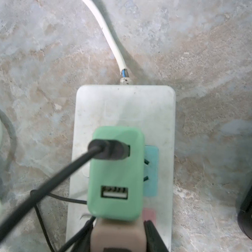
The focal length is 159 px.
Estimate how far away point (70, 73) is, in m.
0.160
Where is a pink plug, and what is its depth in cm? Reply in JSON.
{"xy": [115, 235], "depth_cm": 7.1}
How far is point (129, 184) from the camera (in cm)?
7.1
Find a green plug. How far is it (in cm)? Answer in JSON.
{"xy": [115, 170], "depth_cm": 7.2}
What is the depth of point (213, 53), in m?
0.148
